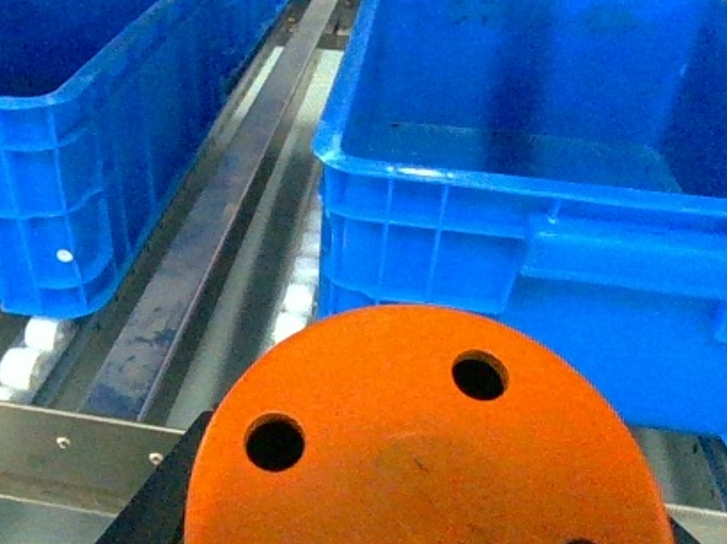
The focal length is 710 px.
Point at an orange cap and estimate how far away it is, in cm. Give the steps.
Position in the image: (424, 504)
Endpoints: (188, 489), (658, 489)
Apparent span = 658 − 188 = 470 px
Real span ≈ 4.4 cm
Distance = focal length × real span ÷ apparent span = 710 × 4.4 ÷ 470 = 6.6 cm
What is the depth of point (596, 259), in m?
0.330
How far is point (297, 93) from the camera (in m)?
0.809
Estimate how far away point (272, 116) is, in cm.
72.9
